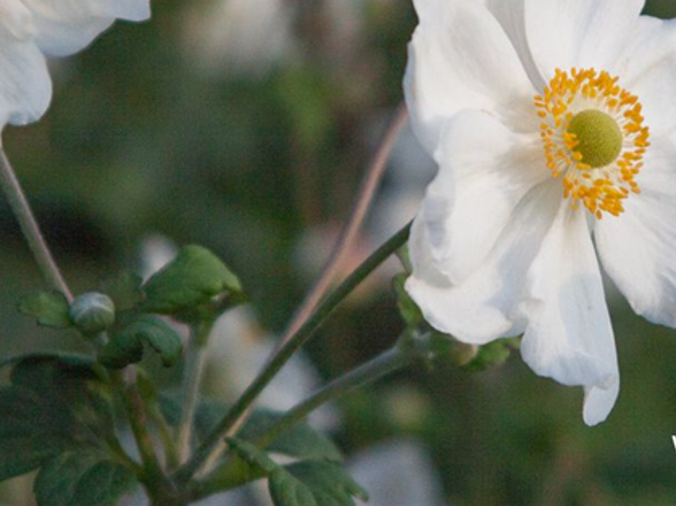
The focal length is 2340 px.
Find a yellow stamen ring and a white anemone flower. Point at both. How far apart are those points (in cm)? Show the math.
Yellow stamen ring: pixel (592, 137), depth: about 30.4 cm
White anemone flower: pixel (565, 152), depth: about 30.8 cm
Offset in the image plane: about 0.4 cm
Depth offset = 30.8 - 30.4 = 0.4 cm
Straight-line distance = sqrt(offset in the image plane^2 + depth offset^2) = sqrt(0.4^2 + 0.4^2) = 0.6 cm
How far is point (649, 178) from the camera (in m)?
0.308
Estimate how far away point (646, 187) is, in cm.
30.7
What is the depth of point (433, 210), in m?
0.274
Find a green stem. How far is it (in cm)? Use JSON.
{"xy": [286, 356], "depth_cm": 28.0}
